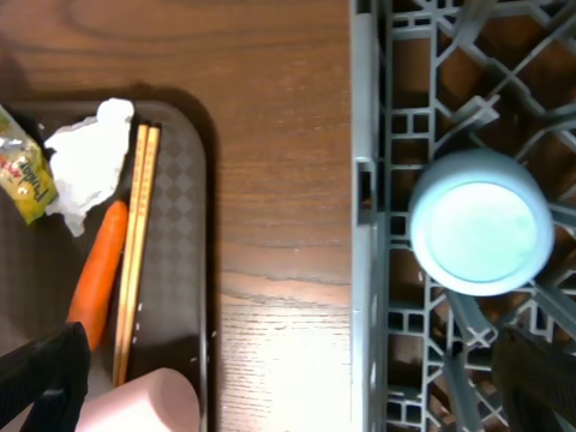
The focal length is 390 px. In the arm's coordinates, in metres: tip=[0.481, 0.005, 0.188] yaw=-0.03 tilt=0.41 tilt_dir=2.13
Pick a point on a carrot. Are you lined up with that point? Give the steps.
Carrot: at (88, 312)
Spot straight below the gripper: (360, 238)
Error right in the image: about -0.217 m
Error up in the image: about -0.068 m
Image right, in the arm's axes = (cos(yaw), sin(yaw)) = (cos(-0.03), sin(-0.03)) = (1.000, -0.030)
Image up, in the arm's axes = (-sin(yaw), cos(yaw)) = (0.030, 1.000)
Move = error right * image right + error up * image up = -0.217 * (1.000, -0.030) + (-0.068) * (0.030, 1.000) = (-0.219, -0.061) m
Goal = tip + move = (0.481, 0.005) + (-0.219, -0.061) = (0.262, -0.056) m
Length of the move = sqrt((-0.219)^2 + (-0.061)^2) = 0.227 m
Lined up (within 0.02 m)? 0.227 >= 0.02, so no
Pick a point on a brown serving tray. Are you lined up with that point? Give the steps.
Brown serving tray: at (5, 264)
Spot straight below the gripper: (360, 238)
Error right in the image: about -0.330 m
Error up in the image: about -0.039 m
Image right, in the arm's axes = (cos(yaw), sin(yaw)) = (cos(-0.03), sin(-0.03)) = (1.000, -0.030)
Image up, in the arm's axes = (-sin(yaw), cos(yaw)) = (0.030, 1.000)
Move = error right * image right + error up * image up = -0.330 * (1.000, -0.030) + (-0.039) * (0.030, 1.000) = (-0.331, -0.029) m
Goal = tip + move = (0.481, 0.005) + (-0.331, -0.029) = (0.150, -0.024) m
Length of the move = sqrt((-0.331)^2 + (-0.029)^2) = 0.332 m
Lined up (within 0.02 m)? 0.332 >= 0.02, so no
